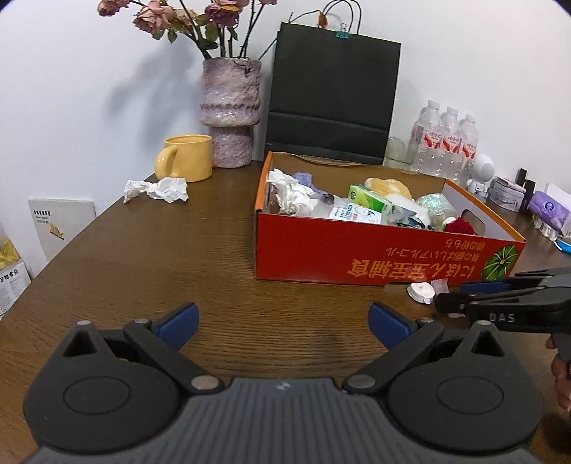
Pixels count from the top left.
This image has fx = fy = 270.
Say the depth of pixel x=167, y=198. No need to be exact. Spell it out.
thirty-eight centimetres
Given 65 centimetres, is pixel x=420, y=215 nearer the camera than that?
yes
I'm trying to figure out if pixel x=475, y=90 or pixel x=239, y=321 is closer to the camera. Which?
pixel x=239, y=321
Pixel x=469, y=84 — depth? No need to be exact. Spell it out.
fifty-one centimetres
